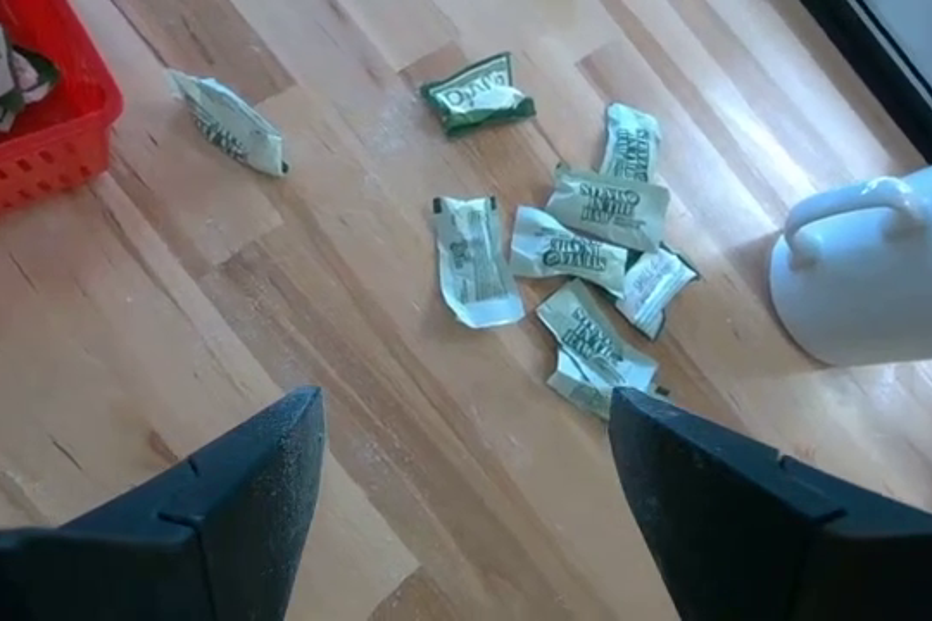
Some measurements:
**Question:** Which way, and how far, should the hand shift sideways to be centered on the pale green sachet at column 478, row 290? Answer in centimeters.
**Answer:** Maybe 1.5 cm right.

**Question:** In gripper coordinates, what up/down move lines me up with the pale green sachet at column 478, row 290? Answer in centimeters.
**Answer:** The gripper should go 2.3 cm down.

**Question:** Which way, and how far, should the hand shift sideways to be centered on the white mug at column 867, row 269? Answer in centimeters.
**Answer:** Maybe 18.9 cm right.

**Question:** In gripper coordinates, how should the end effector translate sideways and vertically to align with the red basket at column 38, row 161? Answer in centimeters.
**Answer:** Go 13.4 cm left and 3.8 cm up.

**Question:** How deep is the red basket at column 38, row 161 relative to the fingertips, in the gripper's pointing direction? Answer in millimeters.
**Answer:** I'd say 89 mm.

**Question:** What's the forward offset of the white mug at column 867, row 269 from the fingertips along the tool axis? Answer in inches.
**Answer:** The white mug at column 867, row 269 is 5.7 in ahead.

